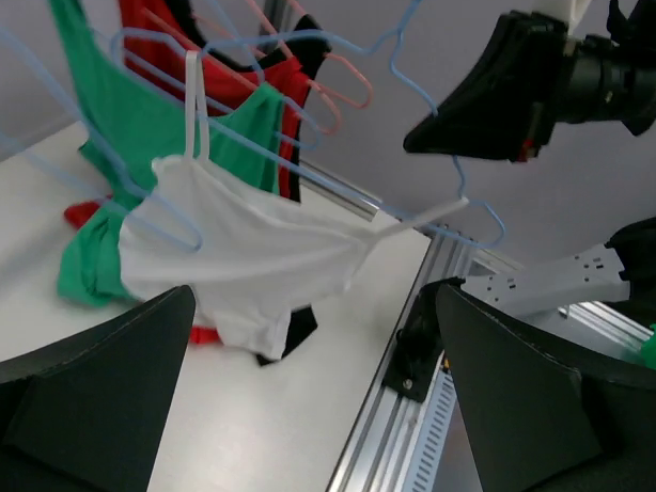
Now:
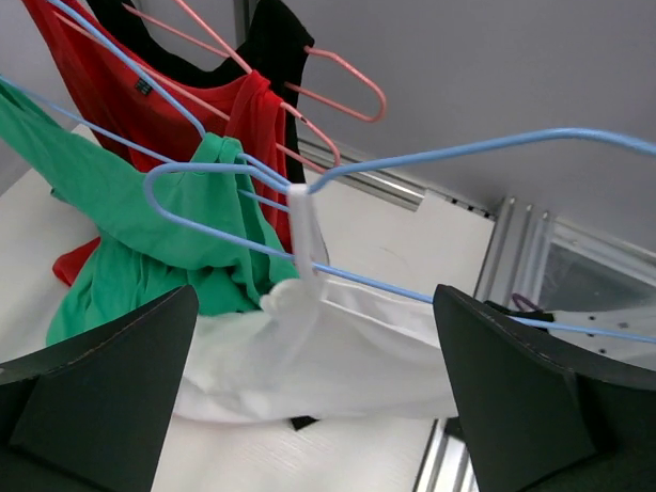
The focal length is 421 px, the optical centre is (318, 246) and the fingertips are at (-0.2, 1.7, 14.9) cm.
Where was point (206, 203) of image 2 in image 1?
[246, 132]
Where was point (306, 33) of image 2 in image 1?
[327, 42]
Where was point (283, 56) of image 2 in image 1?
[308, 56]
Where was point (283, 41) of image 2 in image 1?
[311, 44]
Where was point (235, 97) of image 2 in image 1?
[272, 76]
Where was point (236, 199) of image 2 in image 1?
[269, 133]
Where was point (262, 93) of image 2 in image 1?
[295, 72]
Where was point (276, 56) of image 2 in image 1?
[303, 55]
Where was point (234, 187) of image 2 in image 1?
[271, 122]
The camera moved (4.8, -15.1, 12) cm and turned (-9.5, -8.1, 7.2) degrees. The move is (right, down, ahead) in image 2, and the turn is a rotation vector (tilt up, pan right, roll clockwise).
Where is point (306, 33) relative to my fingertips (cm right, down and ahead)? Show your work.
Same point in image 1: (327, 42)
Lens distortion: small
With the camera's turn undone = (327, 42) rotated by (9.5, 8.1, -7.2) degrees = (358, -58)
Disparity in y = -58 - 33 = -91 px
Pixels from centre = -58 - 246 = -304 px
Depth = (focal length × move down - pixels from centre × move ahead) / disparity = (421 × (-15.1) - (-304) × 12) / (-91) = (-6357.1 - (-3648)) / (-91) = -2709.1 / (-91) = 29.8 cm
Right of the camera ≈ -0.9 cm
Down from the camera ≈ -15.3 cm
Offset = (right, down, depth) - fingertips = (-0.9, -15.3, 29.8) - (-0.2, 1.7, 14.9) = (-0.7, -17.0, 14.9) cm
Between the fingers? no
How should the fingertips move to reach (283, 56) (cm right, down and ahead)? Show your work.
Same point in image 1: (308, 56)
Lens distortion: small
With the camera's turn undone = (308, 56) rotated by (9.5, 8.1, -7.2) degrees = (339, -37)
Disparity in y = -37 - 56 = -93 px
Pixels from centre = -37 - 246 = -283 px
Depth = (focal length × move down - pixels from centre × move ahead) / disparity = (421 × (-15.1) - (-283) × 12) / (-93) = (-6357.1 - (-3396)) / (-93) = -2961.1 / (-93) = 31.8 cm
Right of the camera ≈ -2.7 cm
Down from the camera ≈ -14.5 cm
Offset = (right, down, depth) - fingertips = (-2.7, -14.5, 31.8) - (-0.2, 1.7, 14.9) = (-2.5, -16.2, 16.9) cm
Between the fingers? no
